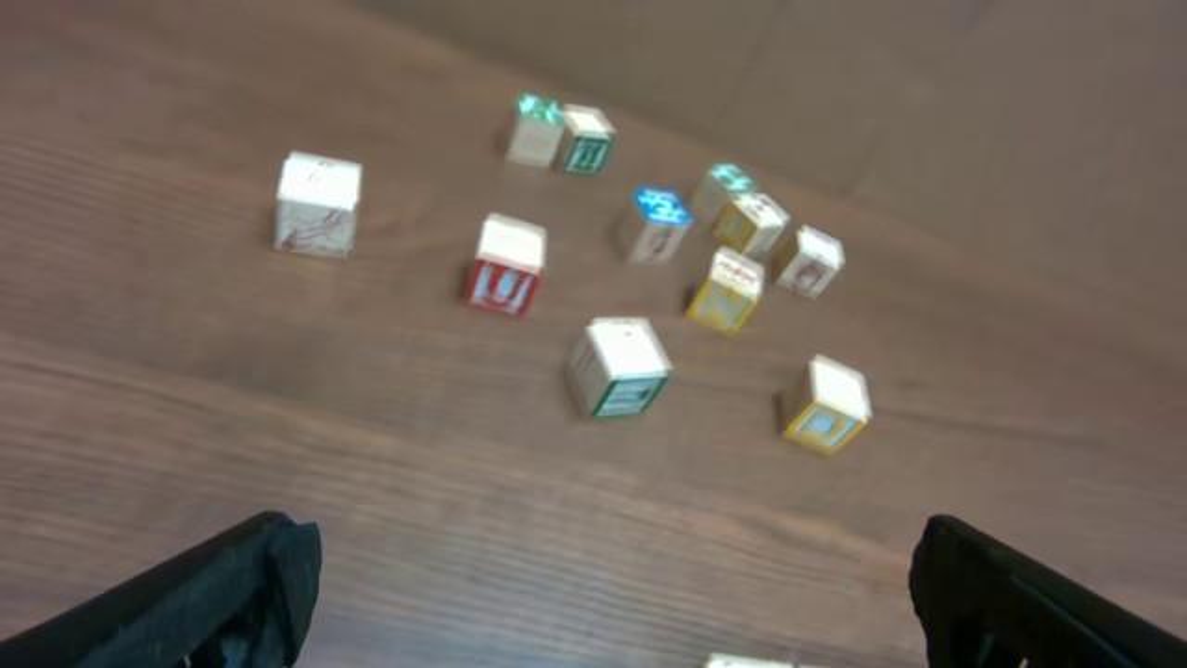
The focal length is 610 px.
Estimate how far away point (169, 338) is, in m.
0.21
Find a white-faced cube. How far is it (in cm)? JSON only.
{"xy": [657, 219], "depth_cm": 34.4}
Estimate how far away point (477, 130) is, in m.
0.40
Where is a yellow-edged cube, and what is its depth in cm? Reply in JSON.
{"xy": [731, 290], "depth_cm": 32.8}
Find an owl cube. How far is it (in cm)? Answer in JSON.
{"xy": [509, 266], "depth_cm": 26.8}
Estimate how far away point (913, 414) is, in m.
0.36
